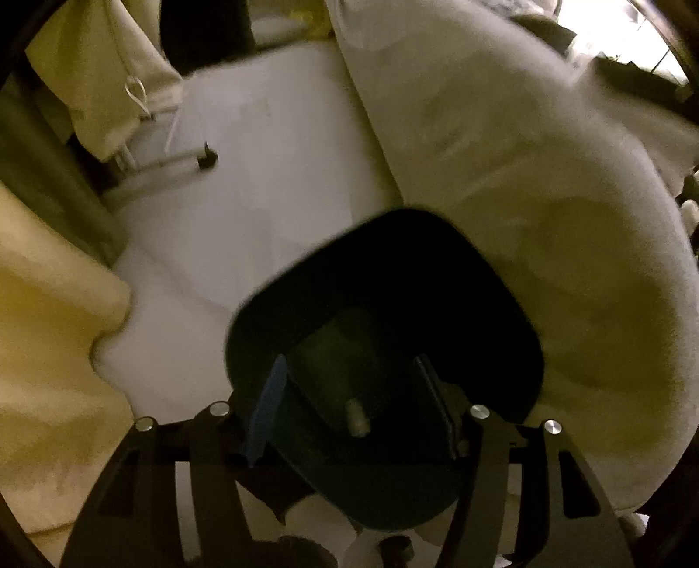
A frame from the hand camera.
(1) How much distance separates the camera from pixel (353, 112)?
Solution: 63.3 cm
(2) distance camera pixel (248, 249)
Solution: 47.6 cm
(3) How far back from the lens is pixel (500, 114)?
Solution: 20.4 cm
(4) How far do you reckon pixel (353, 112) is from pixel (500, 114)?
Solution: 54.9 cm
(5) Can you see whether pixel (216, 368) or pixel (551, 164) is farther from the camera?
Solution: pixel (216, 368)
(6) How far off is pixel (248, 249) from pixel (495, 178)?
Solution: 42.0 cm
